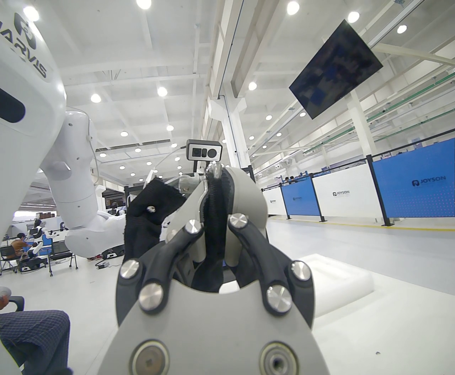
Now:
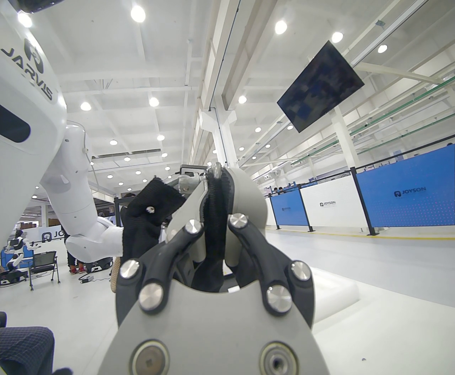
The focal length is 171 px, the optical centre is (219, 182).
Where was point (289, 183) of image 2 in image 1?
[300, 173]
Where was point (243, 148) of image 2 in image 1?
[253, 137]
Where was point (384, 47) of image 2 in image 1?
[404, 27]
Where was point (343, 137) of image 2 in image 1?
[360, 124]
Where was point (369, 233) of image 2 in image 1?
[384, 224]
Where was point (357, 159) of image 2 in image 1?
[373, 147]
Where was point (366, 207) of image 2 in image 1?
[382, 197]
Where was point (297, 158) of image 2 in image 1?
[309, 146]
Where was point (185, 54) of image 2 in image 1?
[192, 39]
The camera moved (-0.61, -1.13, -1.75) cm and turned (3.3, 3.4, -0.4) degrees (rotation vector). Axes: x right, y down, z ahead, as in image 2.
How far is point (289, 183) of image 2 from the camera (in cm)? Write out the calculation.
Match in image 1: (300, 173)
Lens distortion: small
Without the rotation = (300, 173) rotated by (-3.3, -3.4, 0.4) degrees = (288, 183)
Parallax in x = 288 - 289 = -1 px, too small to triangulate
Estimated depth ~ 511.0 cm
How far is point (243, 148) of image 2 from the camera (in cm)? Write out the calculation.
Match in image 1: (253, 137)
Lens distortion: small
Without the rotation = (253, 137) rotated by (-3.3, -3.4, 0.4) degrees = (242, 148)
Parallax in x = 242 - 243 = -1 px, too small to triangulate
Estimated depth ~ 596.1 cm
